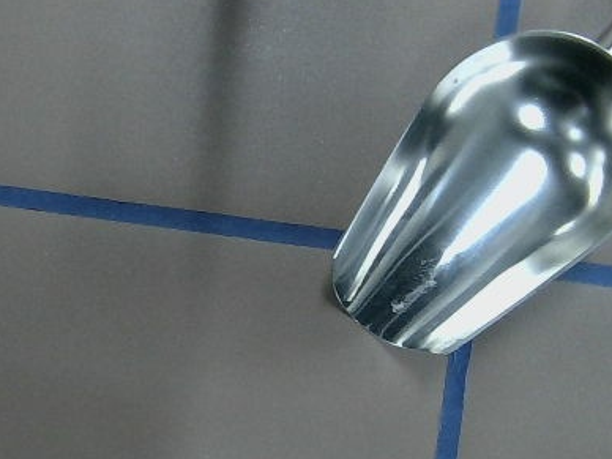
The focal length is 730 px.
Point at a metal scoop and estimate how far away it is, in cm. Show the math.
Pixel: (518, 167)
Opposite edges: (474, 53), (606, 236)
Apparent span = √((606 − 474)² + (236 − 53)²) = 226 px
Real span ≈ 9.6 cm
Depth = focal length × real span ÷ apparent span = 730 × 9.6 ÷ 226 = 31.0 cm
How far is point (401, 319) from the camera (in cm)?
33.6
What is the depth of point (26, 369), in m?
0.35
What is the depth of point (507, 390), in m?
0.34
